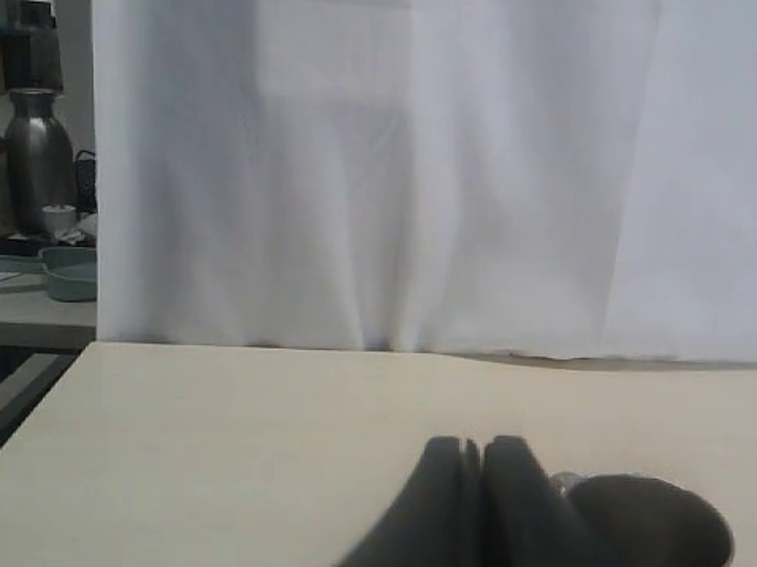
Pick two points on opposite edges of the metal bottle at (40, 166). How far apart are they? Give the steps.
Physical size ≈ 17.9 cm
Edge pixels: (33, 89), (47, 235)
Size in pixels = √((47 − 33)² + (235 − 89)²) = 147 px
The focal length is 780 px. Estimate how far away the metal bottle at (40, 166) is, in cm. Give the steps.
Distance from the camera = focal length × physical size ÷ size in pixels = 780 × 17.9 ÷ 147 = 95.0 cm
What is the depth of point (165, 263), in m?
0.649
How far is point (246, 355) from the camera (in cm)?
67.0
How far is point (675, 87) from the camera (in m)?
0.639
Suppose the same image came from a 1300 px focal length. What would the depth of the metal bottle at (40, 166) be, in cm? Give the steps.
Distance from the camera = focal length × physical size ÷ size in pixels = 1300 × 17.9 ÷ 147 = 158.3 cm
